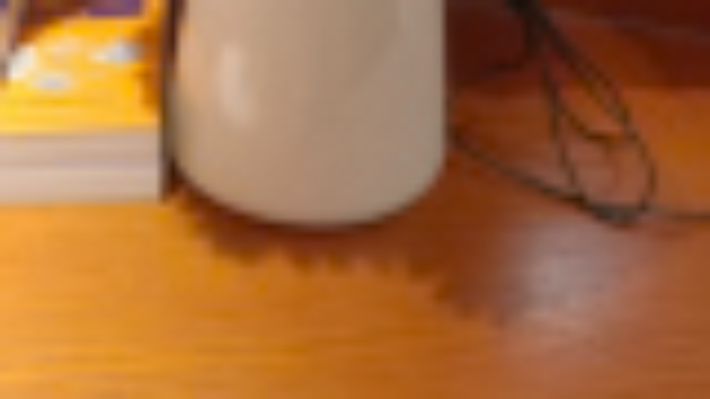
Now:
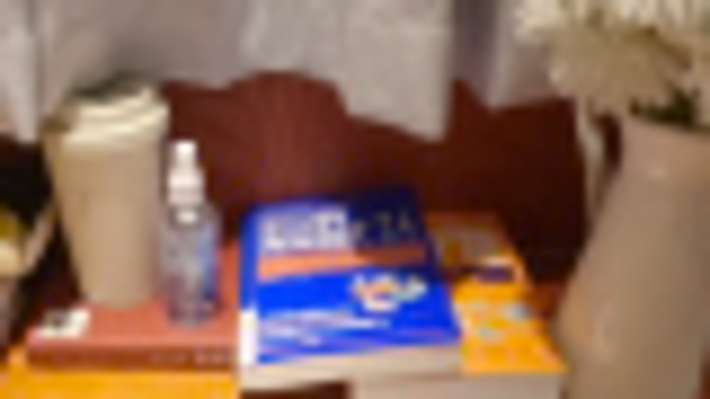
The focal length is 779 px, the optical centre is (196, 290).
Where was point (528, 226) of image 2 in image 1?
out of view
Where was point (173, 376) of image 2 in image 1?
out of view
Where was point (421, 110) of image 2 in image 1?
out of view
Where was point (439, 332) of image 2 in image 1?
out of view
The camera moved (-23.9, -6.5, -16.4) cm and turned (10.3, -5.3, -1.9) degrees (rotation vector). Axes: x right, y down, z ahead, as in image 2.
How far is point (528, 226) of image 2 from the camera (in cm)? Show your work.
Match in image 1: out of view, so can't triangulate
Estimated depth ≈ 68.1 cm
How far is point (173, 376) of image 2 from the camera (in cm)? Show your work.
Match in image 1: out of view, so can't triangulate
Estimated depth ≈ 57.6 cm
